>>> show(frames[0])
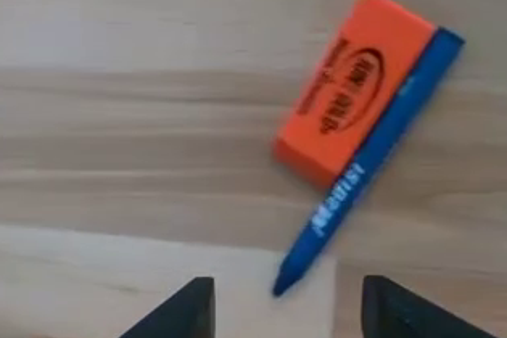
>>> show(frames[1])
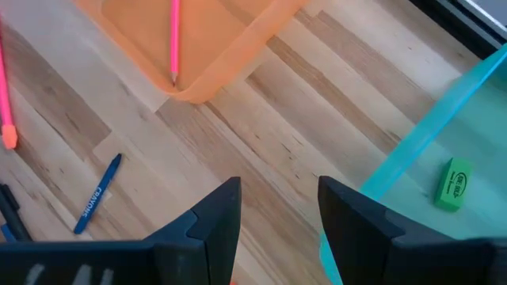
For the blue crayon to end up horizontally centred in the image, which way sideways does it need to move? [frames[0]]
left
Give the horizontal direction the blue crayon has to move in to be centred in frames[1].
right
